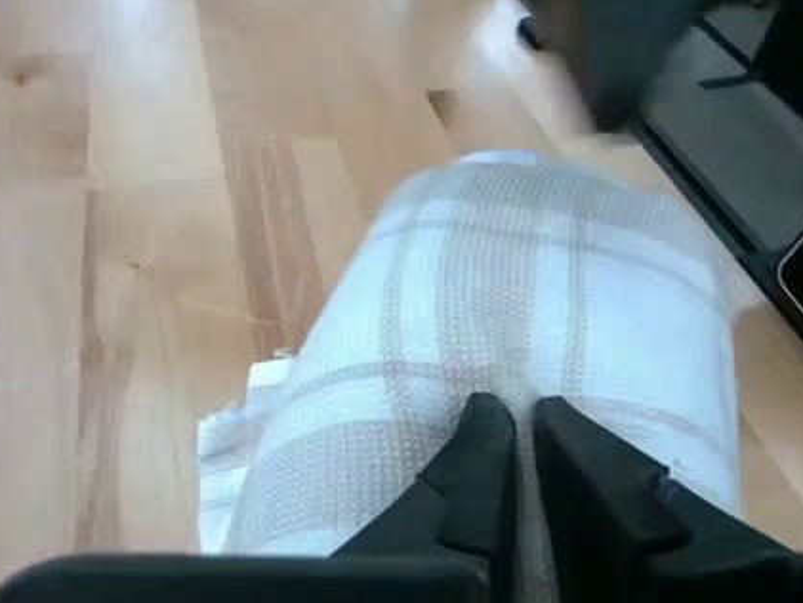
Would the hand remain short of the cloth at pixel (x=529, y=289) following a 4 centimetres forward move along its axis? No.
Please tell me if, in the camera image, the end effector must shift up or down to be aimed at the cloth at pixel (x=529, y=289). Up.
How far is the cloth at pixel (x=529, y=289) laterally from where the fingertips are, in centimetres? 0.2 centimetres right.
